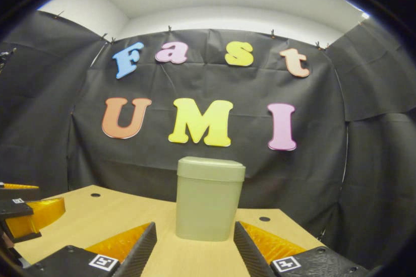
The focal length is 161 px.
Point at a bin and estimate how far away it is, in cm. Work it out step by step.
Pixel: (208, 198)
Edges: (176, 196), (238, 203)
Size in pixels = sqrt((238 - 176)^2 + (203 - 196)^2) = 62 px
True size ≈ 18.4 cm
Distance from the camera = focal length * true size / size in pixels = 161 * 18.4 / 62 = 47.8 cm
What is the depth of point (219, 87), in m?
0.895
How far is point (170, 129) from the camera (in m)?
0.902
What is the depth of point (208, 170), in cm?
43.5
